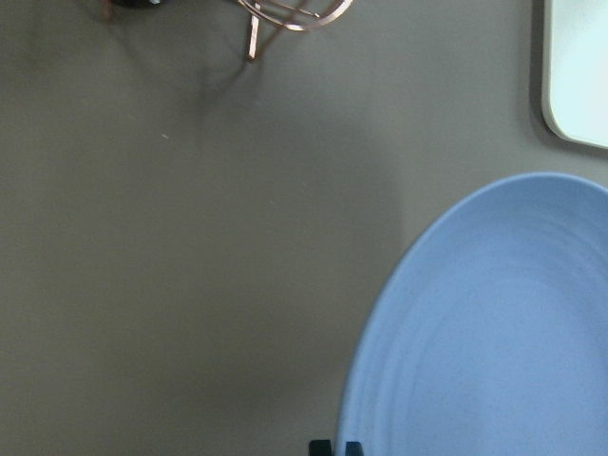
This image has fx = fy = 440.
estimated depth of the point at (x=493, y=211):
8 in
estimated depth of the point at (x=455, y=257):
8 in
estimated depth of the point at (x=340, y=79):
12 in
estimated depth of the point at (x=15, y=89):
9 in
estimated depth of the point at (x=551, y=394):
9 in
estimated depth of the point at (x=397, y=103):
13 in
